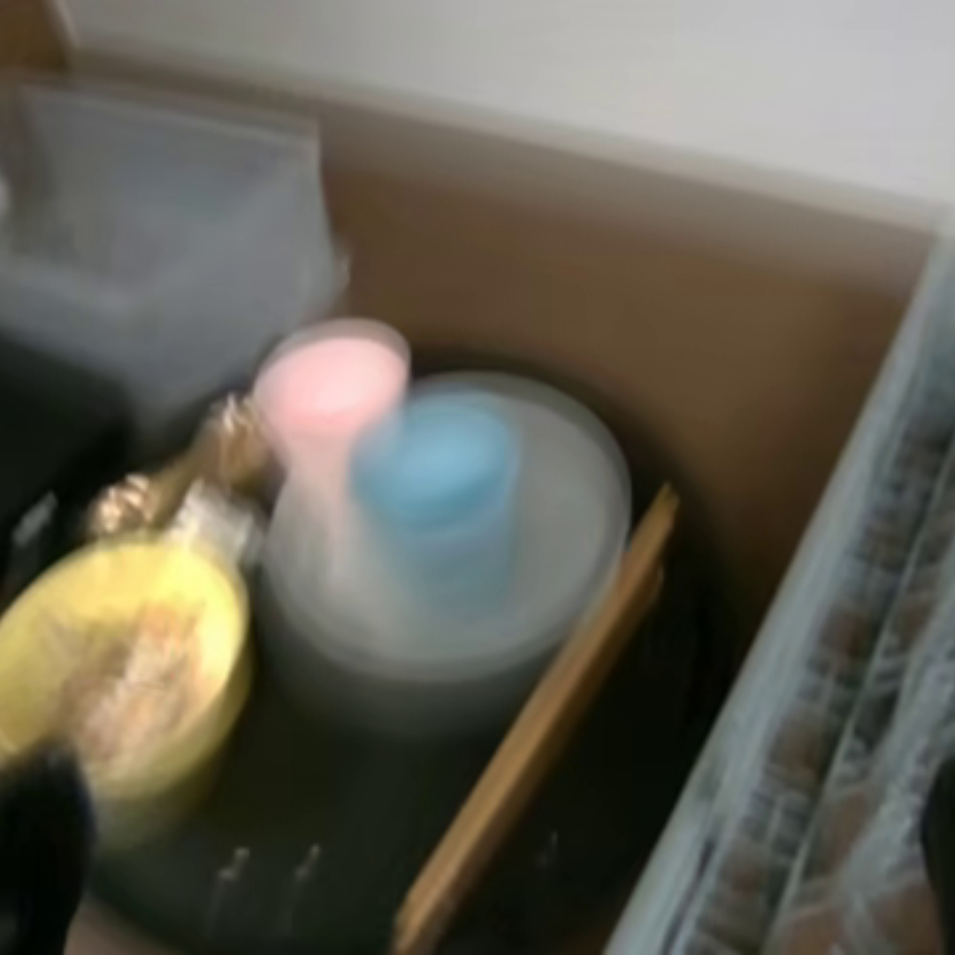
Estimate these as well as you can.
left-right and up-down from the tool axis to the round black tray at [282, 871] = 4 inches left and 9 inches down
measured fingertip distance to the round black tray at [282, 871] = 12 inches
